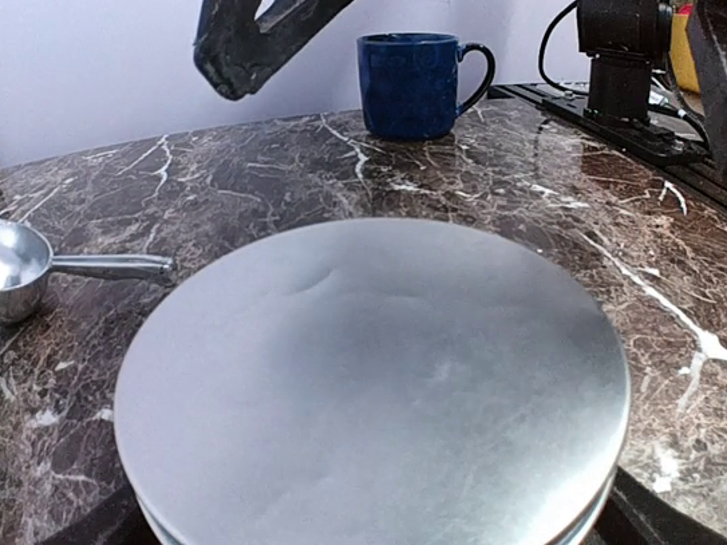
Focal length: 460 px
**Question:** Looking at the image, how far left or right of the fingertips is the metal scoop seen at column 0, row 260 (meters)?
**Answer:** My estimate is 0.192 m to the left.

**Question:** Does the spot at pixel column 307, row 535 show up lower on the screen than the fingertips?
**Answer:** Yes.

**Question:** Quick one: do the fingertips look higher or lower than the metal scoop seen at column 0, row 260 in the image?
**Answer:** The fingertips are lower in the image.

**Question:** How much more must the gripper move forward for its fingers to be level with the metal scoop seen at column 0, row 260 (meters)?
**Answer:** 0.098 m forward.

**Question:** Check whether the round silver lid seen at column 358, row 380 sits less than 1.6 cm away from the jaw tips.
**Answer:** No.

